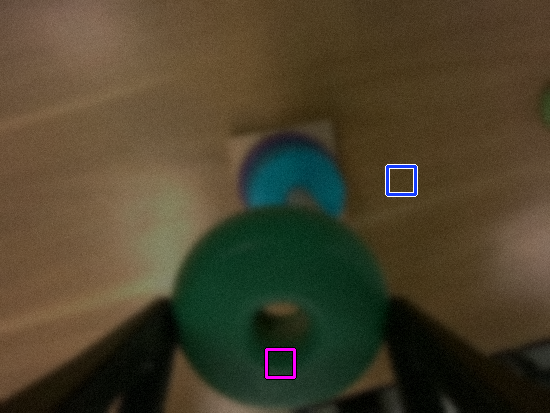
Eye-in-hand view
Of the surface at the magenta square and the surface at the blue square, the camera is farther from the surface at the blue square.
